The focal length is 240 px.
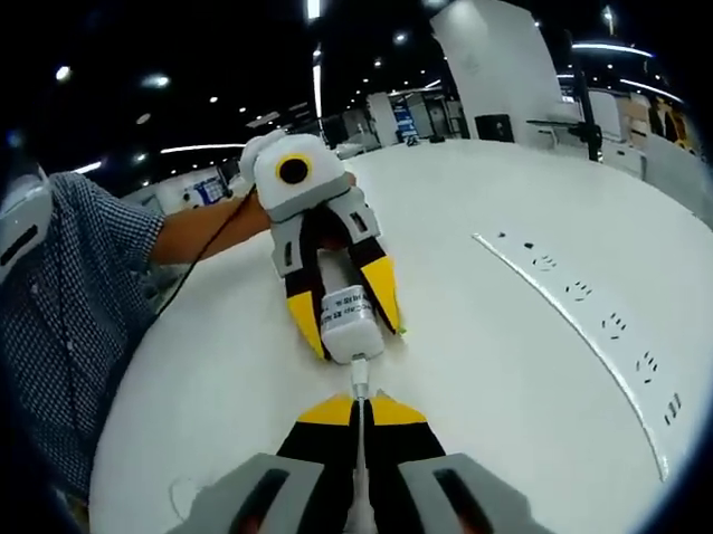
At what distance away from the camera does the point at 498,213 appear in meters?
0.256

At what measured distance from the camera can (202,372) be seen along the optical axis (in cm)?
17.8

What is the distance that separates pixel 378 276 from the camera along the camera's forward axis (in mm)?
160

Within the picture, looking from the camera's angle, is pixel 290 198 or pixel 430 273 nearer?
pixel 290 198

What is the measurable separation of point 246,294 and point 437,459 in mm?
289

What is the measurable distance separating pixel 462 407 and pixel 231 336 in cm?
22.0

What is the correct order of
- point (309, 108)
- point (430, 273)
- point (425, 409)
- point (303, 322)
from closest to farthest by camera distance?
point (425, 409) → point (303, 322) → point (430, 273) → point (309, 108)

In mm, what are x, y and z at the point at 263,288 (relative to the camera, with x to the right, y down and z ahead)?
(-118, 27, 282)

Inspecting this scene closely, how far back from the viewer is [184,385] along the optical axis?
0.548 feet

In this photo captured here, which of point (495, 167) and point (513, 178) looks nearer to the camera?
point (513, 178)

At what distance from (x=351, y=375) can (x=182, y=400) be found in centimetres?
17.2

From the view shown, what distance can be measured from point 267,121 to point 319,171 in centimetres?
682.4

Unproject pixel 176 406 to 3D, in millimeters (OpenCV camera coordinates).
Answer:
(-173, 128, 145)

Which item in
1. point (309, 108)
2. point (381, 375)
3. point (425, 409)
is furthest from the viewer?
point (309, 108)

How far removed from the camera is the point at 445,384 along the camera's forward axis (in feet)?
0.371

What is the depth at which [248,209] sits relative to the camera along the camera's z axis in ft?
0.951

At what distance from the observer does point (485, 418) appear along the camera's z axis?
8.7 cm

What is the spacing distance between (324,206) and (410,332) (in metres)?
0.124

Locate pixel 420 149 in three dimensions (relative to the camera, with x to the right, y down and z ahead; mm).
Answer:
(300, -563, 993)

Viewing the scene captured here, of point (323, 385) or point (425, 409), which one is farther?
point (323, 385)

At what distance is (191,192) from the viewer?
526.0 cm

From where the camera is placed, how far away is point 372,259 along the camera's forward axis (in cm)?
16.6

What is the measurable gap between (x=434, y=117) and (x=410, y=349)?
6.867 m
